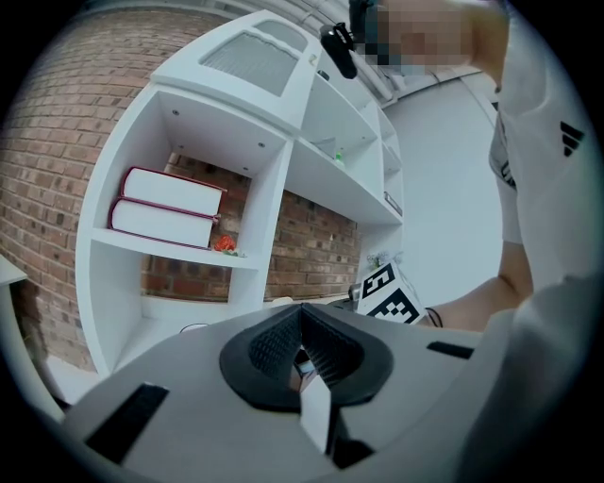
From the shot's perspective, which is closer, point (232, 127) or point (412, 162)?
point (232, 127)

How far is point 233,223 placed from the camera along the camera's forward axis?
48.0 cm

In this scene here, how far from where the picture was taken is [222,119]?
0.19m

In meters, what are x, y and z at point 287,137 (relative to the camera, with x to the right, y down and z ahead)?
(-0.024, -0.197, 0.245)

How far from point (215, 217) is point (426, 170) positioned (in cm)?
130.4

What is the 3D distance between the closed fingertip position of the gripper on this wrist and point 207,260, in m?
0.15

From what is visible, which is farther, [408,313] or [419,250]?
[419,250]

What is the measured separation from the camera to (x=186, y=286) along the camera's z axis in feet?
1.26

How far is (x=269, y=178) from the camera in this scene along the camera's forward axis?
27.4 centimetres

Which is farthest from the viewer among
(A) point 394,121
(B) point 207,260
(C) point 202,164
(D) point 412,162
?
(A) point 394,121

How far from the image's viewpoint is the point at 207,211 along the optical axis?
20.6 centimetres

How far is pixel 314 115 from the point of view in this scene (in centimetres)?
47.1

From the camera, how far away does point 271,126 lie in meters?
0.22

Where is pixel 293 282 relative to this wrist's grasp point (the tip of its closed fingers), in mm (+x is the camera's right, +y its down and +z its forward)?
(-37, 153, 520)

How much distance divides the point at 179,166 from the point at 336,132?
63.6 centimetres

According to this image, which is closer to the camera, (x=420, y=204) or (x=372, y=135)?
(x=372, y=135)

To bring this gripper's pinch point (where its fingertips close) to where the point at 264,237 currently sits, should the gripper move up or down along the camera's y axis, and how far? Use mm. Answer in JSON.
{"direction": "up", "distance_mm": 54}

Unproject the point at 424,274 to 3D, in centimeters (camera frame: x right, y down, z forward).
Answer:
(79.6, 24.1, 72.2)

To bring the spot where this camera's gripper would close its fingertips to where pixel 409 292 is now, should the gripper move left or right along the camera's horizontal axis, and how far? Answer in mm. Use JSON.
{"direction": "right", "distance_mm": 117}

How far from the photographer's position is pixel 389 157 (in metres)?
0.60

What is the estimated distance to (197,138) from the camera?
0.24 meters

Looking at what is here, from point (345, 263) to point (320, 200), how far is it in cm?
46.2

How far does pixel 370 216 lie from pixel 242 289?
63.7 cm

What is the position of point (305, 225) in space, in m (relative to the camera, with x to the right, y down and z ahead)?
(0.027, -0.054, 0.661)

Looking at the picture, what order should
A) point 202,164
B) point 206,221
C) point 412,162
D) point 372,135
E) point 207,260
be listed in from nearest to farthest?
point 207,260, point 206,221, point 202,164, point 372,135, point 412,162

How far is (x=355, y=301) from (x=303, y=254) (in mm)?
462

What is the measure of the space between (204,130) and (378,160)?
0.60m
